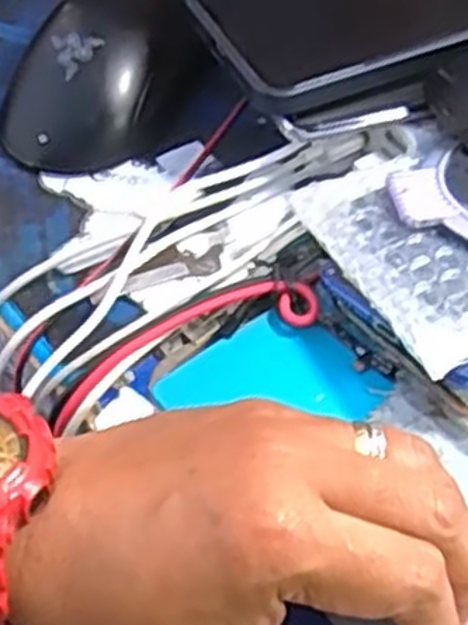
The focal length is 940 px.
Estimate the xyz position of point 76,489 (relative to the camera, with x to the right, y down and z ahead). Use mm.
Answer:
(-45, 50, 267)

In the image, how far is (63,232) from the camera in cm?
38.6

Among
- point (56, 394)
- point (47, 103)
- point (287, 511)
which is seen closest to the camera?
point (287, 511)

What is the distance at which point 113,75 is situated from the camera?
16.22 inches

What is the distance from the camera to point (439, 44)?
0.376 m

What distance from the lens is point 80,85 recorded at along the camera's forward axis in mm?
406

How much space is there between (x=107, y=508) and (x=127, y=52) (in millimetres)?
226

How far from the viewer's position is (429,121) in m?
0.375

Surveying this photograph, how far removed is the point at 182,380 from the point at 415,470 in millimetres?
108

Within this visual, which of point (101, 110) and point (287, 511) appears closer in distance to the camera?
point (287, 511)

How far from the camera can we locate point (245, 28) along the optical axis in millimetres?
385

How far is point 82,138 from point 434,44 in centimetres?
15.1

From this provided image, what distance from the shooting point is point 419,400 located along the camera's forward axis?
1.096 ft

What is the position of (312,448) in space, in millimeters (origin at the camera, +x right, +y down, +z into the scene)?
(22, 37, 258)

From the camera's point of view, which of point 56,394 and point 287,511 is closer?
point 287,511

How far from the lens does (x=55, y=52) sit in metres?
0.403

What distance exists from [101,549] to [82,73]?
0.736ft

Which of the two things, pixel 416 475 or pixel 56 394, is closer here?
pixel 416 475

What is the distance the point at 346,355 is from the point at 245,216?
7.9cm

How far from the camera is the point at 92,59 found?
1.330 ft

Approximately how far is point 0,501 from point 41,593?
0.030m

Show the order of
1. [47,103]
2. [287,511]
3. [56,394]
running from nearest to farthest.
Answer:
[287,511] < [56,394] < [47,103]

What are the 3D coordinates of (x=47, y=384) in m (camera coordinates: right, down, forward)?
(-0.068, 0.027, 0.346)
